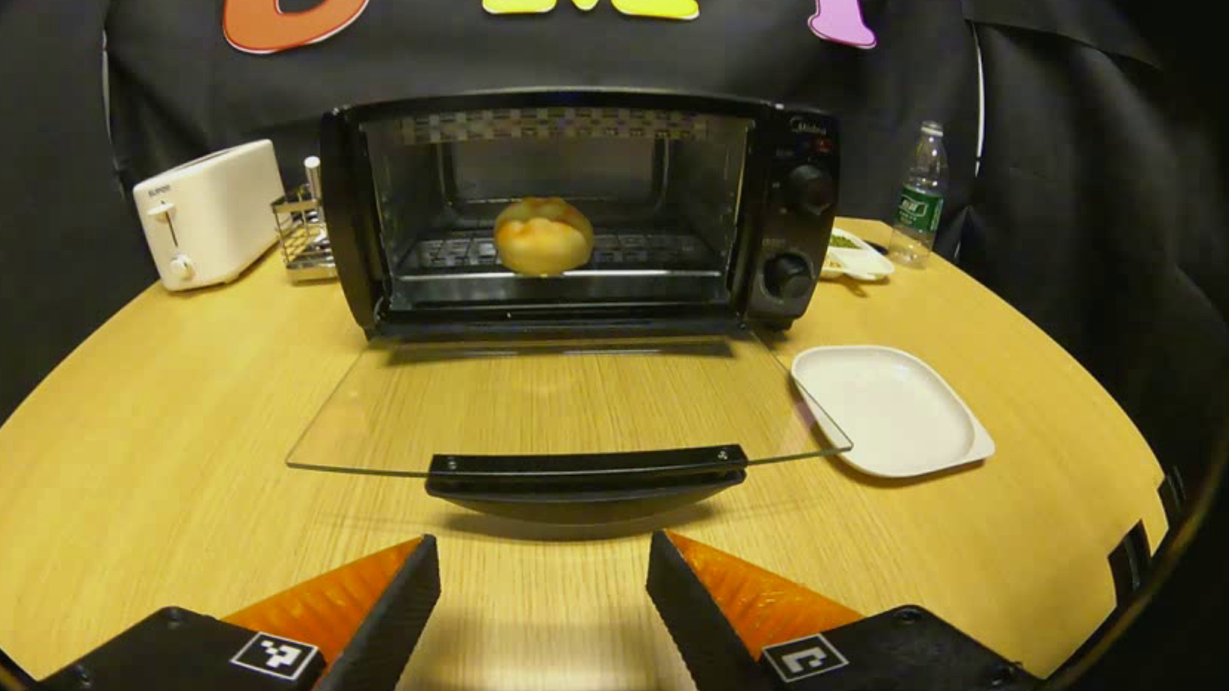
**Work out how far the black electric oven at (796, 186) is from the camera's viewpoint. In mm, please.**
The depth is 245 millimetres.

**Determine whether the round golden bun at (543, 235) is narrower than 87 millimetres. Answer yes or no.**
yes

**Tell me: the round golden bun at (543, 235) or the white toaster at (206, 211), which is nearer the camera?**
The nearer one is the round golden bun.

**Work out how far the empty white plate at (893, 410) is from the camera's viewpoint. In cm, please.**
Estimated at 25 centimetres.

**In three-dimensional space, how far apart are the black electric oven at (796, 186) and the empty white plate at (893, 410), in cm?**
It's about 18 centimetres.

